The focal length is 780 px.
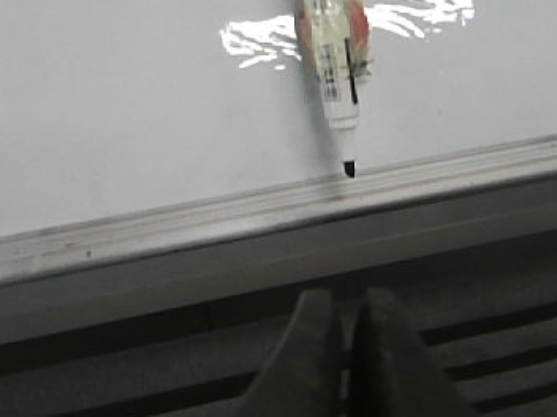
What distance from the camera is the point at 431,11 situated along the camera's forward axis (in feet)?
1.095

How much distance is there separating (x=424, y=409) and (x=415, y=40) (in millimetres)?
274

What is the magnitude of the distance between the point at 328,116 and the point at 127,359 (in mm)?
182

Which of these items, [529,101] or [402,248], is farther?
[402,248]

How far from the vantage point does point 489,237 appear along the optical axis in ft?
1.330

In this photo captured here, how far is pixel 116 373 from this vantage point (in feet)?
1.388

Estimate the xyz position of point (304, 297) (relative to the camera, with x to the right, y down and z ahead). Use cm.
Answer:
(0.4, 1.2, 11.0)

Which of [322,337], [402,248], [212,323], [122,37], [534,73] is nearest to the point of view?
[322,337]

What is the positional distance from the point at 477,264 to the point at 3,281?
243 mm

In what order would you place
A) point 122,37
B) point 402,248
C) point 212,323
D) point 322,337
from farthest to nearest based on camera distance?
point 212,323, point 402,248, point 122,37, point 322,337

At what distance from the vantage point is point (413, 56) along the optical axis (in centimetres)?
33.6

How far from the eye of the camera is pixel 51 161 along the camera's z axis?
1.059 ft

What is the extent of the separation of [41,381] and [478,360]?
243mm

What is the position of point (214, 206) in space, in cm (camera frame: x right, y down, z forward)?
(-2.7, -0.1, 33.4)

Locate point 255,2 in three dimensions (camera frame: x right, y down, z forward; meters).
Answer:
(-0.010, -0.087, 0.324)

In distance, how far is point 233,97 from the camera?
0.328 metres

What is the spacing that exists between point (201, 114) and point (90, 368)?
0.531 ft

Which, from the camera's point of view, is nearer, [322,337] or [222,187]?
[322,337]

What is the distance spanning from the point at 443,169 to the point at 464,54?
5.3 centimetres

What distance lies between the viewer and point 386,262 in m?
0.410

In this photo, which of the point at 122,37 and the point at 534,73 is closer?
the point at 122,37

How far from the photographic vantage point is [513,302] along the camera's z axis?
44.9 centimetres

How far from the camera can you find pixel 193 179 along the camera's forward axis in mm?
331
